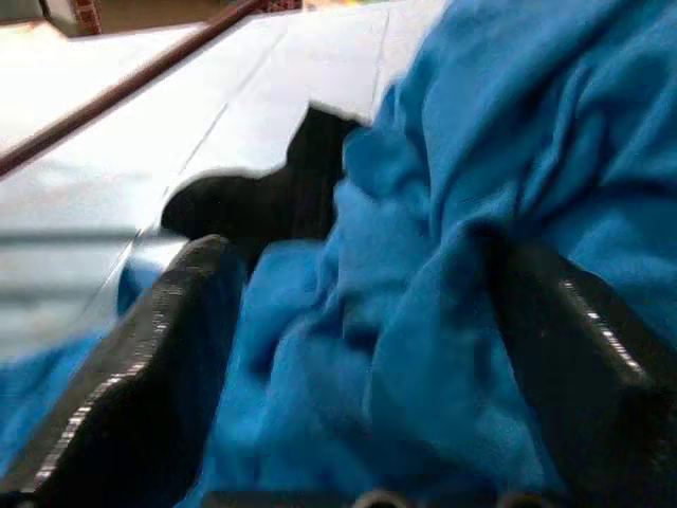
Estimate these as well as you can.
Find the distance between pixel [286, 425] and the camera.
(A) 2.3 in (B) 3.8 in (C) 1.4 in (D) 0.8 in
B
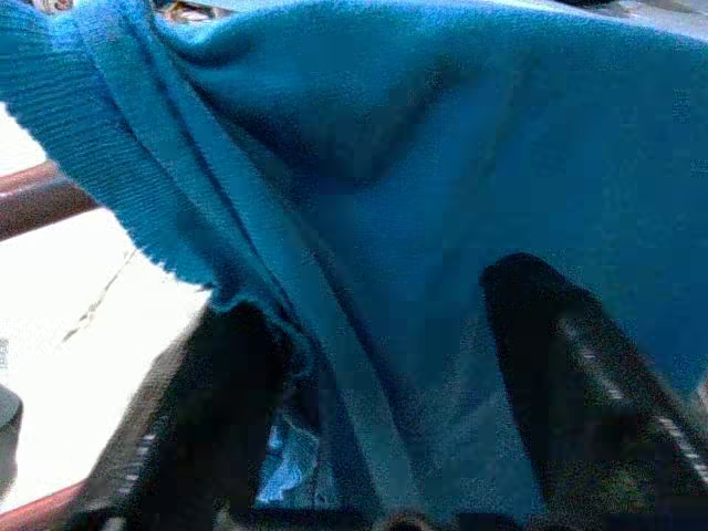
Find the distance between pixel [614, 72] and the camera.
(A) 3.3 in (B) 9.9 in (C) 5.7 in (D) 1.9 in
A
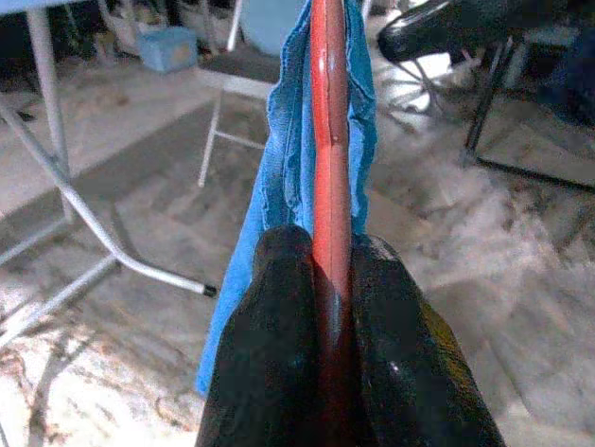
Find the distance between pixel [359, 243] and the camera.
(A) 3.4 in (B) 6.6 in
A
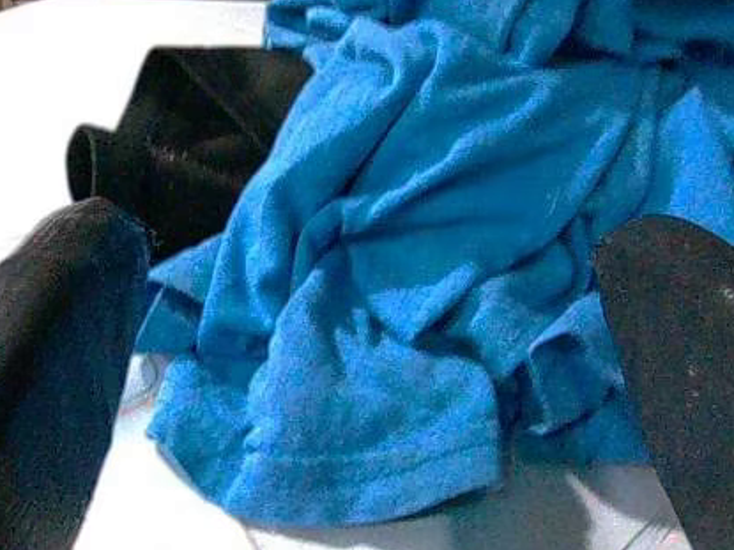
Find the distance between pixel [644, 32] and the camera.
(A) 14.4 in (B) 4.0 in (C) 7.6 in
C
